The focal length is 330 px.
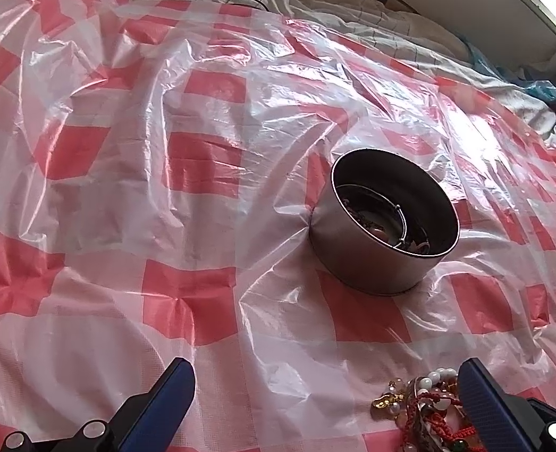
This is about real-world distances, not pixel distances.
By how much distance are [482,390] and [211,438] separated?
0.332 feet

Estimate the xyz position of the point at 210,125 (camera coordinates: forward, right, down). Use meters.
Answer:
(0.248, -0.054, -0.080)

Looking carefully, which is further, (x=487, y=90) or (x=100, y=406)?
(x=487, y=90)

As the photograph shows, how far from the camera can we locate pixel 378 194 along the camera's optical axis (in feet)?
0.771

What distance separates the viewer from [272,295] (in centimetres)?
17.5

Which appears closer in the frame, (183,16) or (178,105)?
(178,105)

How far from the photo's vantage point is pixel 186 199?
0.683 ft

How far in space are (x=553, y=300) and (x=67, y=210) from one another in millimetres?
448

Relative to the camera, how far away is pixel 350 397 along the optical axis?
14.4 centimetres

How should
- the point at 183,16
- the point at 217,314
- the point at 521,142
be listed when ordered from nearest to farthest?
the point at 217,314 < the point at 183,16 < the point at 521,142

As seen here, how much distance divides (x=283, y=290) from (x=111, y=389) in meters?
0.105

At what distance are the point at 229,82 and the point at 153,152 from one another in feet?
0.419

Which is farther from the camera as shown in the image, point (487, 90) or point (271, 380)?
point (487, 90)

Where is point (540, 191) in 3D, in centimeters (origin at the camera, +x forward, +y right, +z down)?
(42.4, 43.8, -7.7)

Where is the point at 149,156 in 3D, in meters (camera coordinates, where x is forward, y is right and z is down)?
(0.209, -0.088, -0.049)

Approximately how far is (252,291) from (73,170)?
14.6 cm

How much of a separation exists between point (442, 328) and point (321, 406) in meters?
0.109

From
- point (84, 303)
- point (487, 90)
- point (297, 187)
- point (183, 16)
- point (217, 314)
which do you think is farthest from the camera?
point (487, 90)

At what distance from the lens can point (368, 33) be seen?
2.123 ft

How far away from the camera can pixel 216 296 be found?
0.567 feet

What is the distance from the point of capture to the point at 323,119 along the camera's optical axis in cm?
30.6

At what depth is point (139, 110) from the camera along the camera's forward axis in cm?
22.8

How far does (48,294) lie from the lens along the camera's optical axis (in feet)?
0.439
